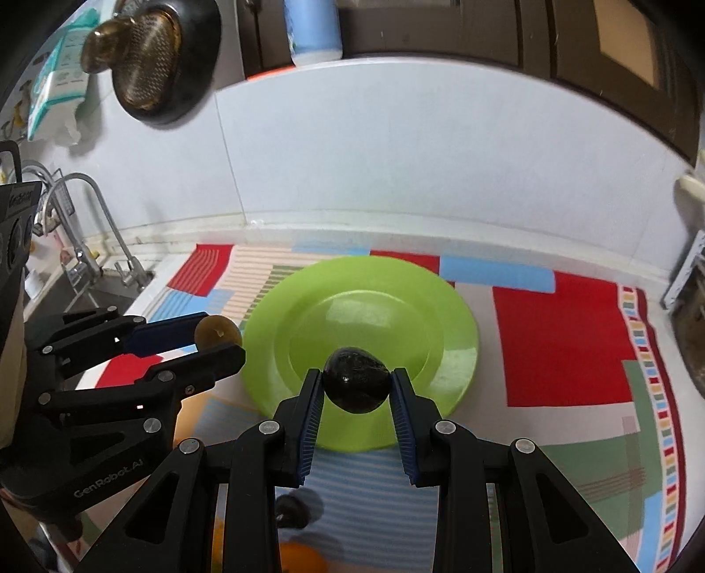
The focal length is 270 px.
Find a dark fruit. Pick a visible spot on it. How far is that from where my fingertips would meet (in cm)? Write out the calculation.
Where the fingertips would meet: pixel (358, 378), depth: about 12.9 cm
Dark fruit: pixel (356, 381), depth: about 10.1 cm
Ahead = object depth - fingertip depth = 10.1 - 12.9 = -2.8 cm
Right of the fingertips: about -0.1 cm
Down from the fingertips: about -0.7 cm
Straight-line distance = sqrt(ahead^2 + right^2 + down^2) = sqrt((-2.8)^2 + (-0.1)^2 + (-0.7)^2) = 2.9 cm
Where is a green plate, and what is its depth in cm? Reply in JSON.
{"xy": [392, 309], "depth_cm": 27.2}
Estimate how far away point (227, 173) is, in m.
0.311
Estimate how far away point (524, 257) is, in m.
0.287
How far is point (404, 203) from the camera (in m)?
0.299
